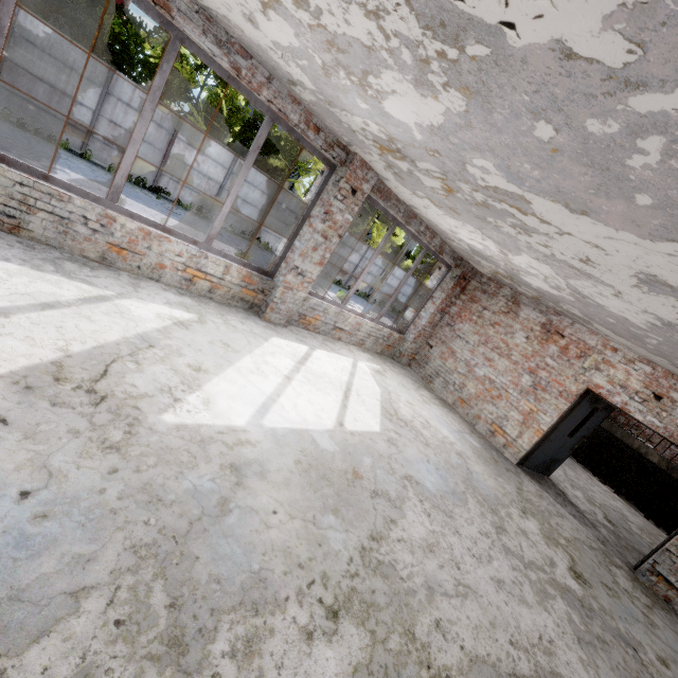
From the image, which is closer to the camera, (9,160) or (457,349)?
(9,160)

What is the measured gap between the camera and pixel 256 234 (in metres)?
20.9

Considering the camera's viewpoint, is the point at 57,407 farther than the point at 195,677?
Yes

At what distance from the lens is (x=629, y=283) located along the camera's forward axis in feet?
11.4

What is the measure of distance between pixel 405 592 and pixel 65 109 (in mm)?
19617

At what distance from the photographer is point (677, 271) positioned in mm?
2672

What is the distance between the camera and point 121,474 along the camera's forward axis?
7.23 feet

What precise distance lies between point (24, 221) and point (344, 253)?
22.4 meters

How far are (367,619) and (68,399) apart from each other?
2609 mm

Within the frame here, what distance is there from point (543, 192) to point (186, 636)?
12.5 feet

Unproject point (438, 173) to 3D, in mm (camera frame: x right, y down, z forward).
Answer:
(1154, -1931, 3949)

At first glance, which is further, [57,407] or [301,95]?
[301,95]

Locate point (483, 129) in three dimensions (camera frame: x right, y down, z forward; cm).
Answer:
(106, -154, 249)

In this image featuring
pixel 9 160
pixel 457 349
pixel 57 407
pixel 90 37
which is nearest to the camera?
pixel 57 407

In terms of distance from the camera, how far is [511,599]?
3377mm

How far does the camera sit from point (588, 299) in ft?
16.4

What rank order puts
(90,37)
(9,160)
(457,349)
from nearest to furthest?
(9,160) → (457,349) → (90,37)

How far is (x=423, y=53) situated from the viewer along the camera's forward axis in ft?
6.92

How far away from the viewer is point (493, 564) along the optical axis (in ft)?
12.2

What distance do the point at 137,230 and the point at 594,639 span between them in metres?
7.17

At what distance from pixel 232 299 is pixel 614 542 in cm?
874

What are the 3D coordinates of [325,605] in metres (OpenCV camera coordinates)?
(-0.09, 1.75, 2.23)

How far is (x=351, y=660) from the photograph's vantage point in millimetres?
2025
